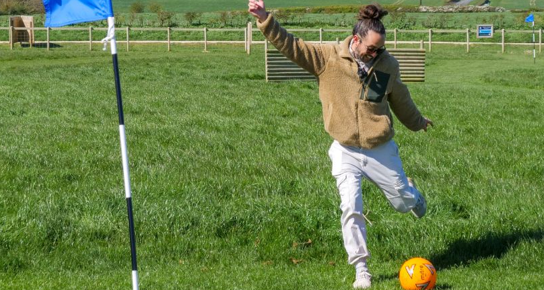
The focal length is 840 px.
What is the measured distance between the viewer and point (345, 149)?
697 cm

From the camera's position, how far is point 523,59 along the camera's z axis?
137 ft

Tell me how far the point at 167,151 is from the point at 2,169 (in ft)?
8.18

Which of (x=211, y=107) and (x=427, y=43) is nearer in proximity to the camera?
(x=211, y=107)

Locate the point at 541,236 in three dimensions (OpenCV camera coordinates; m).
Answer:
(2.55, 0.86, 8.19)

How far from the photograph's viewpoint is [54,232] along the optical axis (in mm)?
8113

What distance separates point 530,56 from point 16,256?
40.7m

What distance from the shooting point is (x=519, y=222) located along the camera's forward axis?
28.2ft

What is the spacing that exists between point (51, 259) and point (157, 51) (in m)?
40.2

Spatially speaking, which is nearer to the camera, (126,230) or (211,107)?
(126,230)

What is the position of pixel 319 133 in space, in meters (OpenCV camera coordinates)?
(0.80, -0.19, 14.27)

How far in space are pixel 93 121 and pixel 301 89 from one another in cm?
828

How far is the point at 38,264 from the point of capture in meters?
7.49

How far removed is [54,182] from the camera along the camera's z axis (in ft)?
32.7

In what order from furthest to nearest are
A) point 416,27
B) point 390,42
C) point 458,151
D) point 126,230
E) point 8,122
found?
point 416,27 > point 390,42 > point 8,122 > point 458,151 > point 126,230

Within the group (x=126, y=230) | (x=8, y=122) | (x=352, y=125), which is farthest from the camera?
(x=8, y=122)

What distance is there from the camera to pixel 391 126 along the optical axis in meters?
7.07

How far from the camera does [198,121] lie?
1526cm

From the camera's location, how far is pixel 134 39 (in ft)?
197

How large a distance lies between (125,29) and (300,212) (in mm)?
47279

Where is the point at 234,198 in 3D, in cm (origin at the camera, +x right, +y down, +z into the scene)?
(-42, 60, 951)

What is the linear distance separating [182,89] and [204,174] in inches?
446

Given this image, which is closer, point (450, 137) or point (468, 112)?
point (450, 137)
